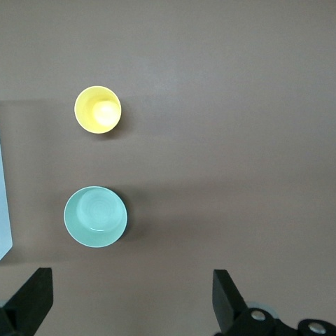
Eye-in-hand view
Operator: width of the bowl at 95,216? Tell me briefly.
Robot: The breadth of the bowl at 95,216 is about 12.5 cm.
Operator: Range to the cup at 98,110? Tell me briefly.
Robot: Measured from the camera, the cup at 98,110 is 52.5 cm away.
